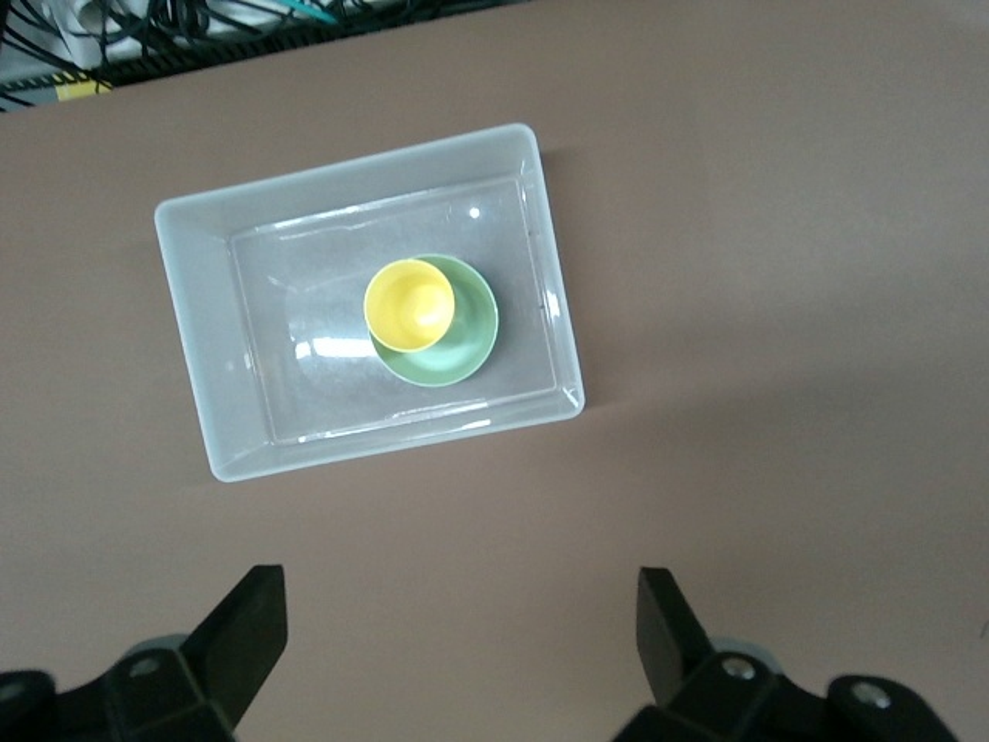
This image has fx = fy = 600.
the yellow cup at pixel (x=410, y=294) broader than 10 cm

no

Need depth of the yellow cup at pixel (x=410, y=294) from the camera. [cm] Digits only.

51.7

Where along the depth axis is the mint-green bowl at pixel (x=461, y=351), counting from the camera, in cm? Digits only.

54.4

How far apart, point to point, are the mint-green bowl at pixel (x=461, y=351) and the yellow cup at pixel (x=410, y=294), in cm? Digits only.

7.0

